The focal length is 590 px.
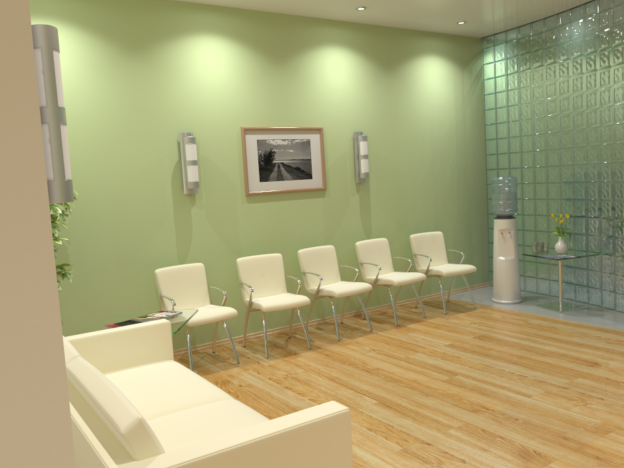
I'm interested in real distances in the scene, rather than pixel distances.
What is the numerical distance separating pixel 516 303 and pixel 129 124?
187 inches

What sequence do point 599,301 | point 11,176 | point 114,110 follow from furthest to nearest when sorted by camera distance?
point 599,301
point 114,110
point 11,176

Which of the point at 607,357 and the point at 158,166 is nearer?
the point at 607,357

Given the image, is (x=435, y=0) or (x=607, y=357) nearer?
(x=607, y=357)

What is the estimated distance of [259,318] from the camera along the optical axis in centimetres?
620

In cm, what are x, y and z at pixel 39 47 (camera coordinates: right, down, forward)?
(-73, -50, 160)

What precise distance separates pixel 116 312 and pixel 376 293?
304cm

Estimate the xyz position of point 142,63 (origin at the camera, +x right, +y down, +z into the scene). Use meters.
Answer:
(-1.54, -1.55, 5.41)

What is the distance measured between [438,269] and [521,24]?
126 inches

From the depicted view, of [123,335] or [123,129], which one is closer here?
[123,335]

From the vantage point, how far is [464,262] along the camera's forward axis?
7856 mm

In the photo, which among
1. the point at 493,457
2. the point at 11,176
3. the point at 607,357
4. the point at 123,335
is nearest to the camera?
the point at 11,176

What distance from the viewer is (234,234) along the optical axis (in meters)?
5.99

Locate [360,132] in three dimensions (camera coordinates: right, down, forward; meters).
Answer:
(0.56, -1.16, 6.76)

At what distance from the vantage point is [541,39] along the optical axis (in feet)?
23.1

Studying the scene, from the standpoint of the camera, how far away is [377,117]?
6940 millimetres

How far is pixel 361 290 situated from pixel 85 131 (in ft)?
9.79

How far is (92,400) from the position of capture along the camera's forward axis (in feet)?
7.26

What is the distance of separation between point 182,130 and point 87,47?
107cm

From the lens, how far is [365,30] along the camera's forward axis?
6.79 m

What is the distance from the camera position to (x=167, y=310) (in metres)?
4.84

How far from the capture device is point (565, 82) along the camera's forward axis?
677 cm

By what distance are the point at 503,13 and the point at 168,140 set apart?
13.2 feet
